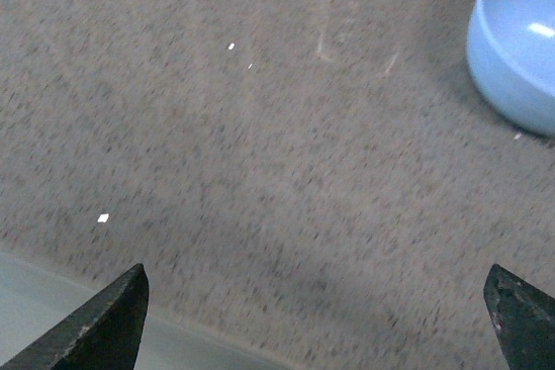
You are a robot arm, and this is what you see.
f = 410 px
The blue bowl at <532, 47>: still ahead of the fingertips after they advance 10 centimeters in the direction they face? Write 1 for yes and 0 for no.
1

What left-right and up-down translation of the end effector aligns it with the blue bowl at <532, 47>, leaving depth alone (cm)?
Shift 18.6 centimeters to the right and 1.5 centimeters up.

